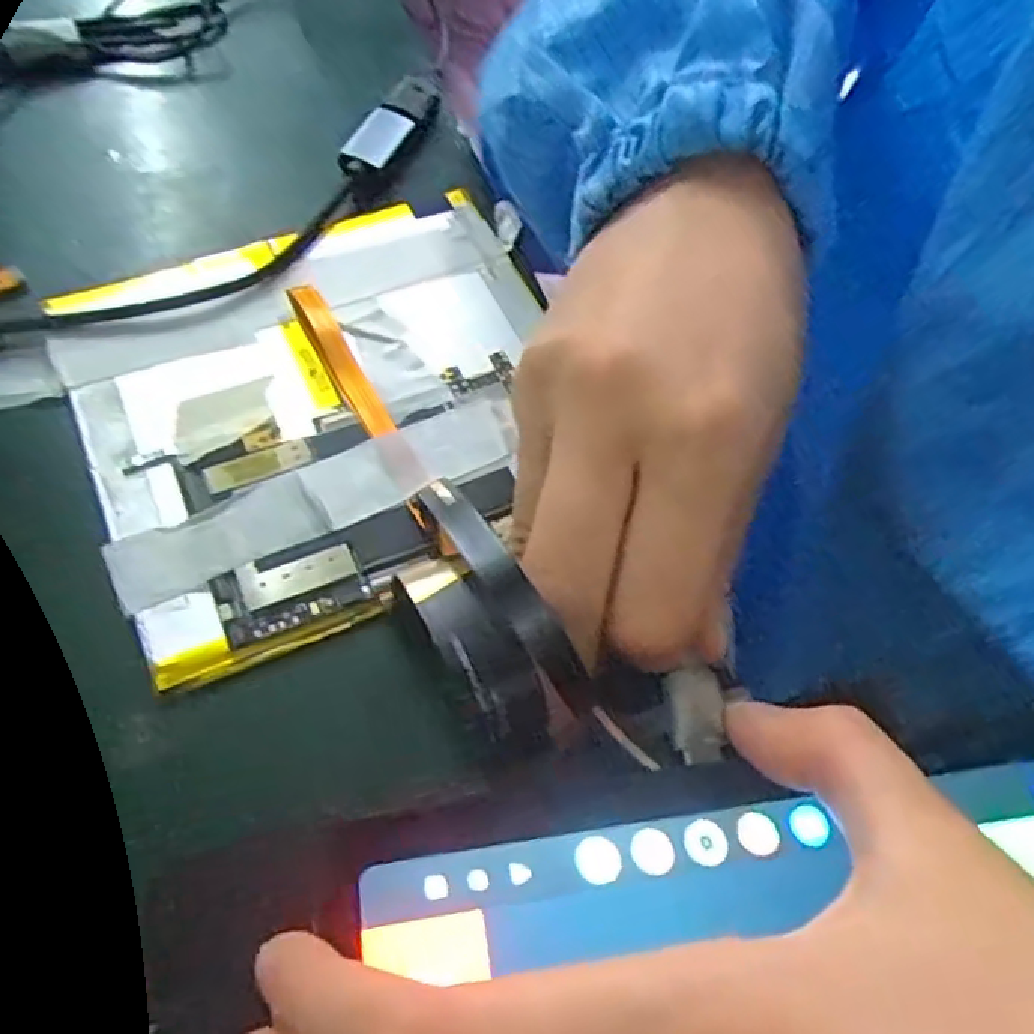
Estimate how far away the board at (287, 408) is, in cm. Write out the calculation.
Opposite edges: (95, 488), (540, 312)
Physical size: about 12.8 cm
Size in pixels = sqrt((540 - 95)^2 + (488 - 312)^2) = 479 px
Focal length: about 850 px
Distance = focal length * physical size / size in pixels = 850 * 12.8 / 479 = 22.7 cm
